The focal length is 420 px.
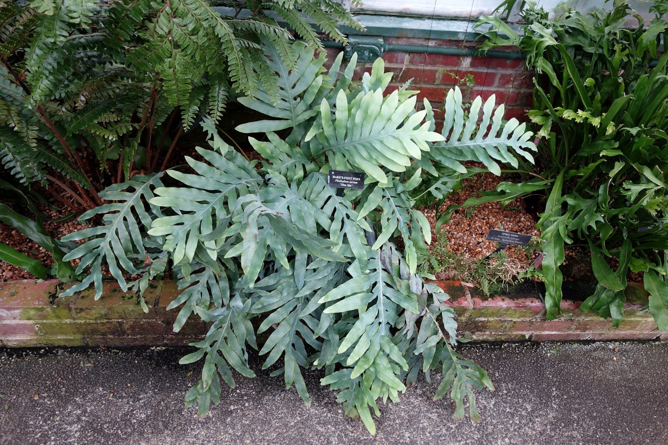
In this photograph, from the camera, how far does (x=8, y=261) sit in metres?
1.53

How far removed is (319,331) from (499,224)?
1.14m

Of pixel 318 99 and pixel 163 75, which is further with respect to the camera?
pixel 318 99

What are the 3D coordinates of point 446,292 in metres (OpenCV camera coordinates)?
(0.50, 0.31, 1.84)

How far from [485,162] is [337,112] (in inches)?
24.2

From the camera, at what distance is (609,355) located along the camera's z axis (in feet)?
6.57

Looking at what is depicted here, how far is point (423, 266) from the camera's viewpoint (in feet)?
5.96

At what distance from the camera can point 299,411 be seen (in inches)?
66.3

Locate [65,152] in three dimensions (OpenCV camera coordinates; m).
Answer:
(-1.03, -0.27, 1.60)

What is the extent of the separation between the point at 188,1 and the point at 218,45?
0.49ft

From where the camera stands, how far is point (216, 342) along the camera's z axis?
155 cm

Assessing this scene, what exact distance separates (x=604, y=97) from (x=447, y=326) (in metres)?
1.31

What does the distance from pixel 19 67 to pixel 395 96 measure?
1149 mm

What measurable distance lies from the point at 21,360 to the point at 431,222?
196cm

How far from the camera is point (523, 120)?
94.4 inches

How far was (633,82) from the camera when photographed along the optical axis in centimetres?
196

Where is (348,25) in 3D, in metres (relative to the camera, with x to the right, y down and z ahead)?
(0.05, -0.69, 1.47)

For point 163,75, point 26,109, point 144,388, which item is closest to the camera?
point 163,75

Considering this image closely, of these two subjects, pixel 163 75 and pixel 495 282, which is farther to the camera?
pixel 495 282

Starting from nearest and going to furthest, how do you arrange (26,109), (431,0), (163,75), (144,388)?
1. (163,75)
2. (26,109)
3. (144,388)
4. (431,0)

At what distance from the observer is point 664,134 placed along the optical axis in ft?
5.38

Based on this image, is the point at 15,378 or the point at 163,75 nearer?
the point at 163,75

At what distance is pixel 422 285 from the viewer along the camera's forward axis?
166 cm
